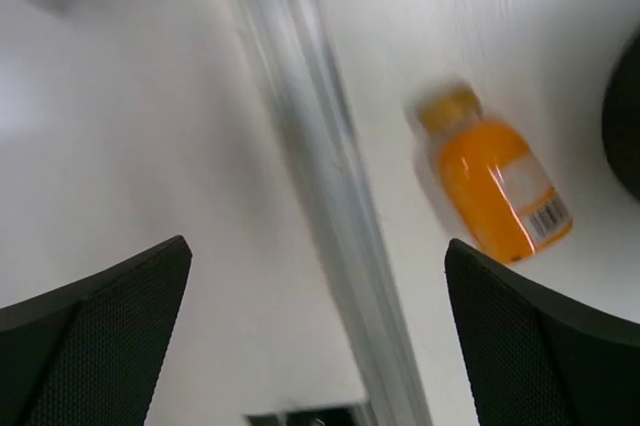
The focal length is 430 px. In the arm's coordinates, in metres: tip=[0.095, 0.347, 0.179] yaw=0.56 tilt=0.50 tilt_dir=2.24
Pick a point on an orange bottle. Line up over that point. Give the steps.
Orange bottle: pixel (503, 196)
Going straight down, the gripper lands at: (341, 127)
Gap right in the image ≈ 0.098 m
Gap up in the image ≈ -0.021 m
Image right, in the arm's axes = (cos(yaw), sin(yaw)) = (cos(0.56), sin(0.56)) = (0.847, 0.531)
Image up, in the arm's axes = (-sin(yaw), cos(yaw)) = (-0.531, 0.847)
Move = gap right × image right + gap up × image up = 0.098 × (0.847, 0.531) + (-0.021) × (-0.531, 0.847) = (0.094, 0.034) m
New position = tip + move = (0.095, 0.347) + (0.094, 0.034) = (0.189, 0.381) m
Distance to move = √(0.094² + 0.034²) = 0.100 m
Lined up already (within 0.02 m)? 0.100 ≥ 0.02, so no
